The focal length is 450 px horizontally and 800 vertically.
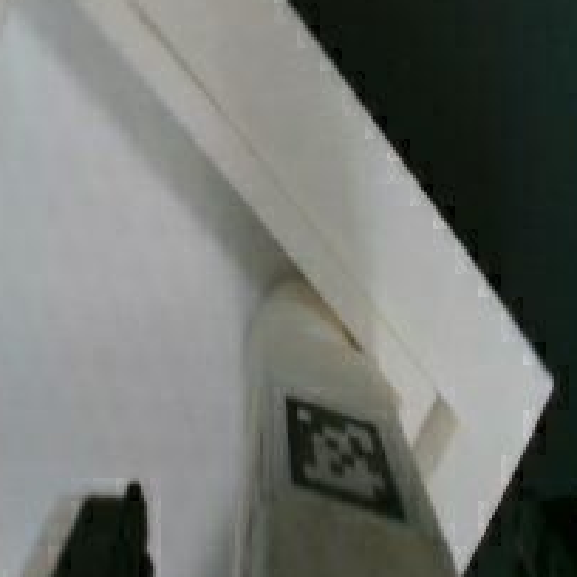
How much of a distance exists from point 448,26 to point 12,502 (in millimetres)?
159

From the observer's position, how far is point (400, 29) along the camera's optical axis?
0.430 ft

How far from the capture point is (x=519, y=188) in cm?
14.1

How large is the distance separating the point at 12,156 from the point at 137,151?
3.4 centimetres

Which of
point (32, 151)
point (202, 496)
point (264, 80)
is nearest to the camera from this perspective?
point (264, 80)

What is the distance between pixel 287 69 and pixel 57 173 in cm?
7.1

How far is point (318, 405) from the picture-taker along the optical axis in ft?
0.271

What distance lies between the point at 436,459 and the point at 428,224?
38 millimetres

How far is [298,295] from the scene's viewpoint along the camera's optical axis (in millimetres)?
124

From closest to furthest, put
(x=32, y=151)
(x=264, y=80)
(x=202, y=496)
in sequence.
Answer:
(x=264, y=80) < (x=32, y=151) < (x=202, y=496)

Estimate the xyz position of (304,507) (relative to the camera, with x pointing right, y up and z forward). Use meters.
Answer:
(0.002, -0.017, 0.061)

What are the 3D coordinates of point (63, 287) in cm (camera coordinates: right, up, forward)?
(-6.7, 0.0, 13.5)

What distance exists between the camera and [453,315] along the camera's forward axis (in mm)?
116

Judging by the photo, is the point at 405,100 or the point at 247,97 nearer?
the point at 247,97

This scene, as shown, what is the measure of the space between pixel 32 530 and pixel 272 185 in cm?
10.6

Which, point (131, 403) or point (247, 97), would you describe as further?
point (131, 403)

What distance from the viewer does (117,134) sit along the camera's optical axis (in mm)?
129

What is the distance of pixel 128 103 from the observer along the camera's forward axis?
0.420ft

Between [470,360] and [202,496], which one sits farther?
[202,496]

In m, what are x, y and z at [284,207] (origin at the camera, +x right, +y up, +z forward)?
(-0.001, 0.011, 0.108)

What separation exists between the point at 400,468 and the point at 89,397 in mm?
103

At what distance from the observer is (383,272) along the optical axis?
0.369 feet

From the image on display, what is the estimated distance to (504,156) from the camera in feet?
0.457
